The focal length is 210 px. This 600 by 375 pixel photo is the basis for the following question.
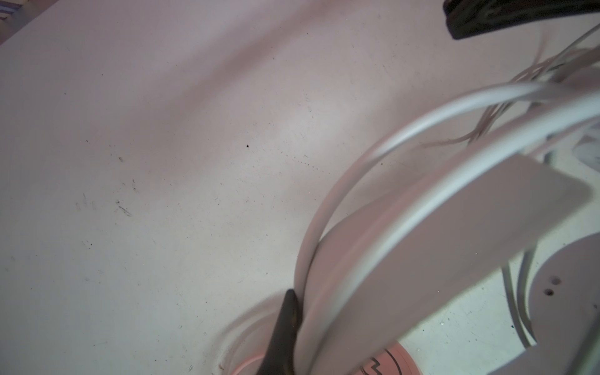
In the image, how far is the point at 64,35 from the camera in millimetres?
225

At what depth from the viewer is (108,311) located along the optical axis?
0.24 meters

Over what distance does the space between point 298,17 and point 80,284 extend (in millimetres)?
367

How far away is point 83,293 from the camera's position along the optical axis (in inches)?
9.38

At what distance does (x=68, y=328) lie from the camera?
0.24m

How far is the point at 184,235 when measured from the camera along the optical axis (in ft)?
0.77

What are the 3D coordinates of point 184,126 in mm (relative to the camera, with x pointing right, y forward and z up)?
(-127, 227, 59)

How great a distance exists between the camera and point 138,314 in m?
0.24

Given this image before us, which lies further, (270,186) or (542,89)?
(270,186)

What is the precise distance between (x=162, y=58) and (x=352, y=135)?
0.22 metres

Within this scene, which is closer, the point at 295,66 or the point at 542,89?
the point at 542,89

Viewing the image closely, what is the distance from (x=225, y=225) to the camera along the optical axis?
0.23 metres

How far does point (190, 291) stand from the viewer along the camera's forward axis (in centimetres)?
23.7

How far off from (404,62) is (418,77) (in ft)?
0.07

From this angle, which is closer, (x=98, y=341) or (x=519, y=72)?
(x=519, y=72)

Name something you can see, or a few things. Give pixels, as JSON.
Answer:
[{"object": "white headband", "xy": [436, 192]}]

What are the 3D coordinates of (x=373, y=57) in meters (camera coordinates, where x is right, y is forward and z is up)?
(0.076, 0.221, 0.125)

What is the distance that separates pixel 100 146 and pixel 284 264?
0.773 ft
